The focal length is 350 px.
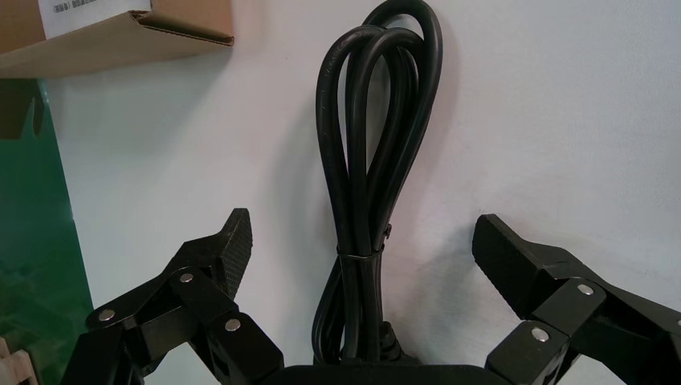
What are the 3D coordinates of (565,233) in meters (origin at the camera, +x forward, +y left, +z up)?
(0.146, -0.094, -0.015)

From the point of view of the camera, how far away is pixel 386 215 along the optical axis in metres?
0.152

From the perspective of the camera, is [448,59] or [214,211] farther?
[214,211]

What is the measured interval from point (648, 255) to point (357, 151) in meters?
0.121

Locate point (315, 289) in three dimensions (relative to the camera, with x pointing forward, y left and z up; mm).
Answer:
(210, 16, -56)

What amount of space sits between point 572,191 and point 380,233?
0.080 meters

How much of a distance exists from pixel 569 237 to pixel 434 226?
0.056m

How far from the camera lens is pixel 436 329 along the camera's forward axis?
183 mm

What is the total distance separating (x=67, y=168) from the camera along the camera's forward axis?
0.953 feet

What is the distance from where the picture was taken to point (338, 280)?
172 millimetres

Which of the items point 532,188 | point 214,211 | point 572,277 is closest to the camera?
point 572,277

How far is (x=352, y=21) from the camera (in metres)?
0.160

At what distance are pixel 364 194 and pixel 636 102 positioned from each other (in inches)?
4.13

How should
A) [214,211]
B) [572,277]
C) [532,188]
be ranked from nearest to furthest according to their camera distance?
[572,277]
[532,188]
[214,211]

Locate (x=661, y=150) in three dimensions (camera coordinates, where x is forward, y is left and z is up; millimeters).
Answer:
(126, -116, 17)

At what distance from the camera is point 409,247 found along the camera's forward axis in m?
0.178

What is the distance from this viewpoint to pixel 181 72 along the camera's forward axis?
0.211m

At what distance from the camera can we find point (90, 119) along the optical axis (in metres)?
0.261

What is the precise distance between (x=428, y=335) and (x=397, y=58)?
0.140m

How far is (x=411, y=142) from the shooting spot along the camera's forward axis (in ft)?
0.468

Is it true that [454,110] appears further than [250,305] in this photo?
No

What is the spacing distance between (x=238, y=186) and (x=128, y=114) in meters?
0.103

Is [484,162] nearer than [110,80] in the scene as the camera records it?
Yes
